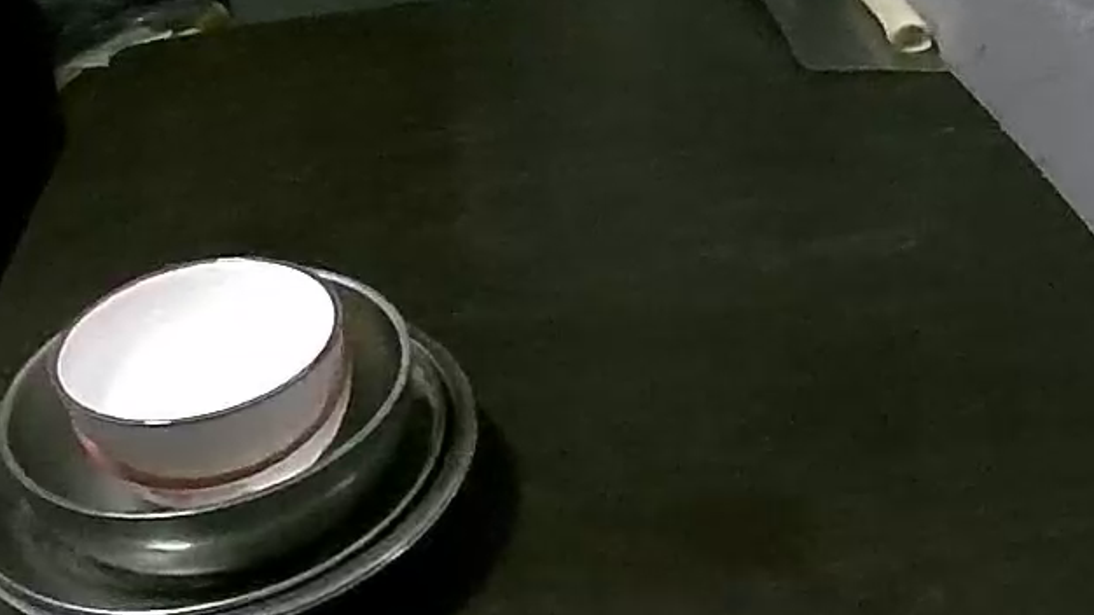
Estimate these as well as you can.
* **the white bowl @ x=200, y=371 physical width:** 3.3 in
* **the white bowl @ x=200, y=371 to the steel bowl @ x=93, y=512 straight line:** 2.0 in
